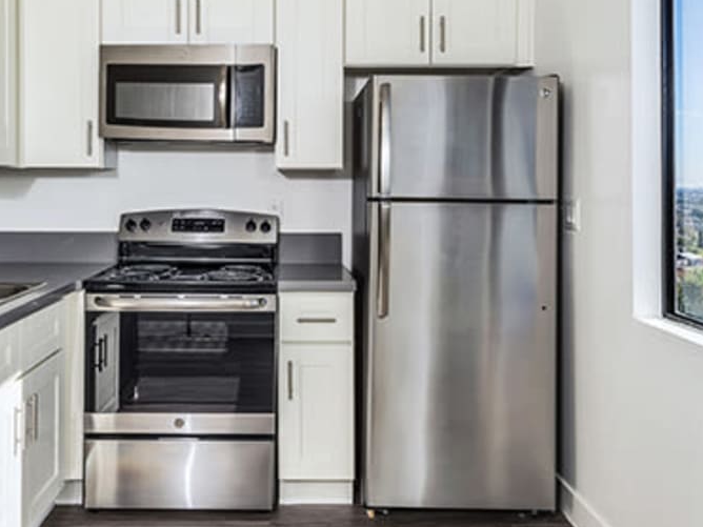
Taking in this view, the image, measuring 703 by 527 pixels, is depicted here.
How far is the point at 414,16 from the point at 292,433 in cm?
177

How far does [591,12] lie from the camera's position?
2.90 meters

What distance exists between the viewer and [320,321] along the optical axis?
3.33 m

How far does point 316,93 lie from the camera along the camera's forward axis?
11.7ft

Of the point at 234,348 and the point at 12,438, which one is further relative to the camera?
the point at 234,348

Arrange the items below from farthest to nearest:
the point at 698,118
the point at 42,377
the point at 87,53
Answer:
the point at 87,53 > the point at 42,377 > the point at 698,118

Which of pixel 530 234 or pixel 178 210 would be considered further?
pixel 178 210

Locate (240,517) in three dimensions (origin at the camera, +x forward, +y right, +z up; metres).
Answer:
(3.28, -0.42, -0.95)

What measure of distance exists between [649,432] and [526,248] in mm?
865

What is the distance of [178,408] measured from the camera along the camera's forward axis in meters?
3.28

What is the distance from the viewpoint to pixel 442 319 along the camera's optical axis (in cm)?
318

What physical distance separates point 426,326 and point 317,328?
44cm

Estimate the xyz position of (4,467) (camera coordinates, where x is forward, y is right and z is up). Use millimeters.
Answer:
(2586, -1031, -605)

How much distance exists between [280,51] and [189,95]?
421 mm

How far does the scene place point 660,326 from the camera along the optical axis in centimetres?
245

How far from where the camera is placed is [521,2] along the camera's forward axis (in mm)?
3554

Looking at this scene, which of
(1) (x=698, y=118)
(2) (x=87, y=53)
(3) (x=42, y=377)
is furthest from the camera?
(2) (x=87, y=53)

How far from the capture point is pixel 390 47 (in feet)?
11.7

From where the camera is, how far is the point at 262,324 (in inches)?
129

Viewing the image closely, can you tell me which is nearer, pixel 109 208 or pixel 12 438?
pixel 12 438

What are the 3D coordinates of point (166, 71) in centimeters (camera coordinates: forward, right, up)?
(348, -76, 79)

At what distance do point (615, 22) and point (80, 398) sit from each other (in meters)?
2.33

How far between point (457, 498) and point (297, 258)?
1274mm
